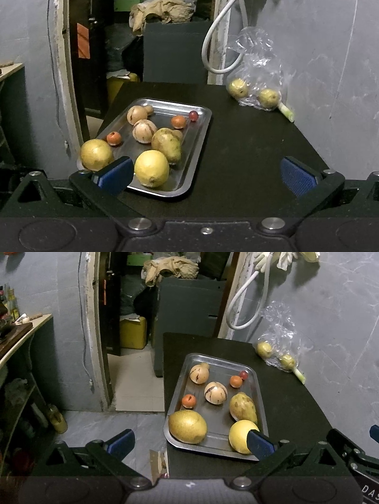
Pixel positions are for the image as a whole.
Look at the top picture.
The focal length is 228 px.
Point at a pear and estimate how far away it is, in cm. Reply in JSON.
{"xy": [167, 143], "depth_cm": 38.0}
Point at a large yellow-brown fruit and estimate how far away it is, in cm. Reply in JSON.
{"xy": [96, 154], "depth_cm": 32.6}
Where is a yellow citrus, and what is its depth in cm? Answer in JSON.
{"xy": [151, 167], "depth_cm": 31.5}
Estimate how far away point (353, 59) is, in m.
0.36
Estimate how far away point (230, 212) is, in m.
0.31
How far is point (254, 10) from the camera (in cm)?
86.7
